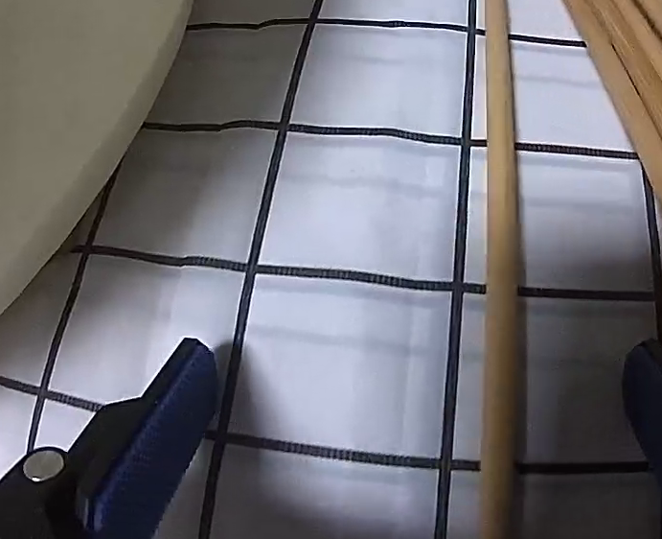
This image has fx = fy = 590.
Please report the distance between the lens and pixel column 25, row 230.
11.6 cm.
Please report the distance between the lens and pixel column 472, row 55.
15.5 cm.
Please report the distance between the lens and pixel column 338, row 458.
11.8 cm.
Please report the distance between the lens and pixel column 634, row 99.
13.6 cm.
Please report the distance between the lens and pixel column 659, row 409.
9.2 cm.
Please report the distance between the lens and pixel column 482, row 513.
11.0 cm.
